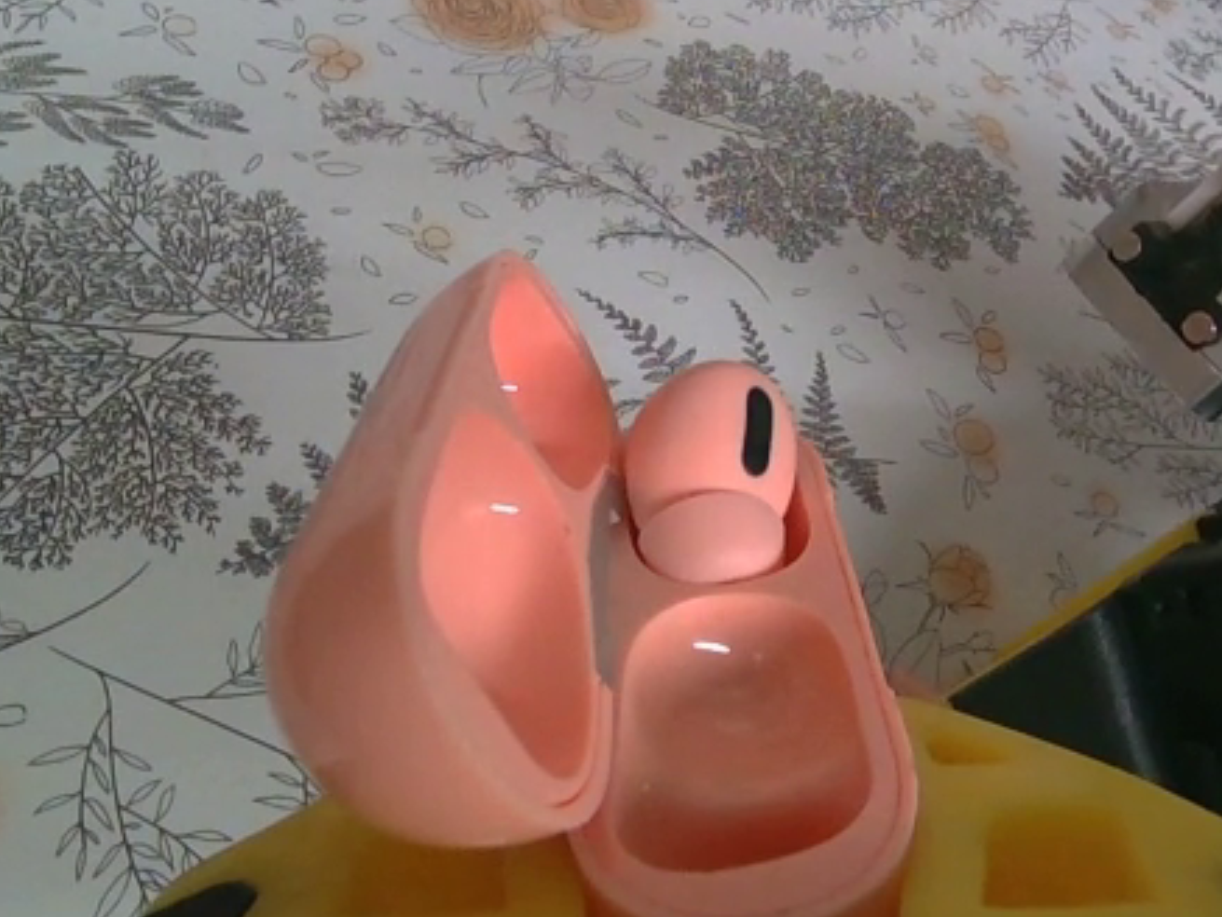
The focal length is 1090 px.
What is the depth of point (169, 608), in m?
0.22
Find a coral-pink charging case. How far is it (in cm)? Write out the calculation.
Location: (722, 770)
Opposite edges: (329, 480), (912, 783)
Size in the image = √((912 - 329)² + (783 - 480)²) = 657 px
True size ≈ 4.1 cm
Depth = focal length × true size / size in the image = 1090 × 4.1 / 657 = 6.8 cm
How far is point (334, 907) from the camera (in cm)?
6.7
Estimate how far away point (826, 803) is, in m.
0.07
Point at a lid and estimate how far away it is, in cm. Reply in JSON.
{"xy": [437, 689], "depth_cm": 5.6}
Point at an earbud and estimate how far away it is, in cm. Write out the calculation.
Location: (708, 443)
Opposite edges: (624, 473), (795, 473)
Size in the image = 795 - 624 = 171 px
True size ≈ 1.3 cm
Depth = focal length × true size / size in the image = 1090 × 1.3 / 171 = 8.3 cm
